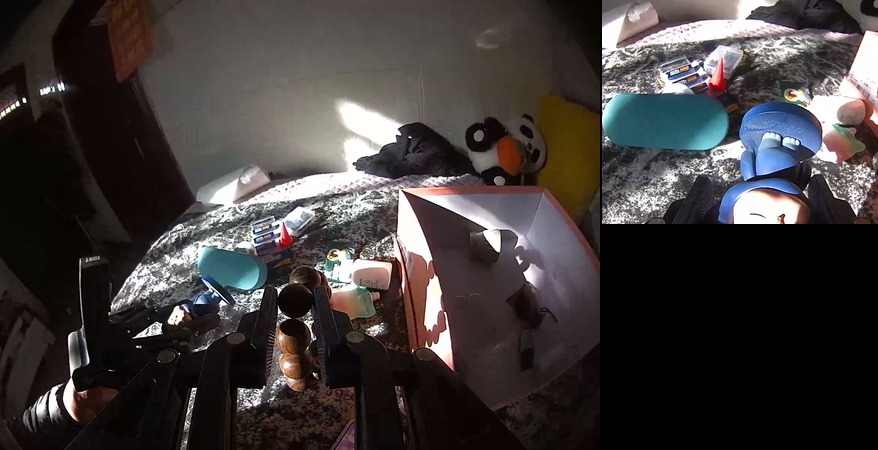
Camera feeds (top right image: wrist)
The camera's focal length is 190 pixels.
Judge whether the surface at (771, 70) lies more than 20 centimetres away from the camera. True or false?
True

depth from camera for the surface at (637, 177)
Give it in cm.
22.3 centimetres

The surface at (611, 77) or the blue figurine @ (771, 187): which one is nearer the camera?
The blue figurine @ (771, 187)

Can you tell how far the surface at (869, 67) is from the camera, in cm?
30.4 centimetres

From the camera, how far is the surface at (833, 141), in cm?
26.7 centimetres

